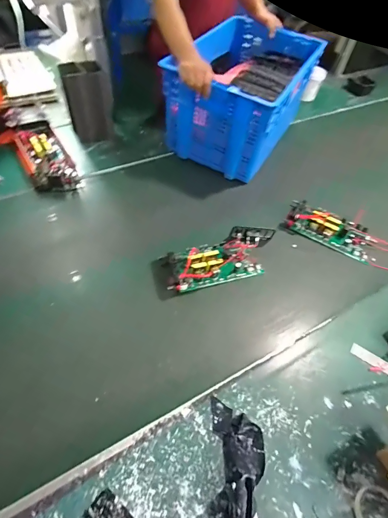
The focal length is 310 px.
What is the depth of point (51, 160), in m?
1.030
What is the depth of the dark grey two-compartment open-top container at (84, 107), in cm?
111.9
